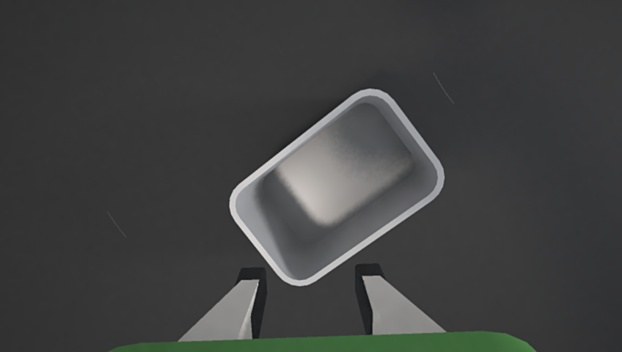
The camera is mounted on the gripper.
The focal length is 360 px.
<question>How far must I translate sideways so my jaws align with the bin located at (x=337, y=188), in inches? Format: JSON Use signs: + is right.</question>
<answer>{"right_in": 1.0}</answer>
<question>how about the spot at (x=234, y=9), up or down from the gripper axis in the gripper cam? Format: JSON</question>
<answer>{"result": "up"}</answer>
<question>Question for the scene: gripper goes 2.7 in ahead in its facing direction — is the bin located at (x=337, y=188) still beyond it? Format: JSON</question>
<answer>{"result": true}</answer>
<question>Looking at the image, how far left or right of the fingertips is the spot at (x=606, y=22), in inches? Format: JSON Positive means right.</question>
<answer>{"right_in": 8.8}</answer>
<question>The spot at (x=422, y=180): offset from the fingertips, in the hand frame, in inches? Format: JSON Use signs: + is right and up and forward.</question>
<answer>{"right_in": 3.2, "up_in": 0.4, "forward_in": 4.7}</answer>
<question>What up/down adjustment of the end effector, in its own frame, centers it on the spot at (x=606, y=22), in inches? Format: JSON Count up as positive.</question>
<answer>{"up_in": 4.8}</answer>
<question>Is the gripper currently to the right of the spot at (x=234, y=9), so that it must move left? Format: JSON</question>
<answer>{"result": true}</answer>
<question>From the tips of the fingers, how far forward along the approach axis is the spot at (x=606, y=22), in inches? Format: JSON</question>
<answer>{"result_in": 6.2}</answer>
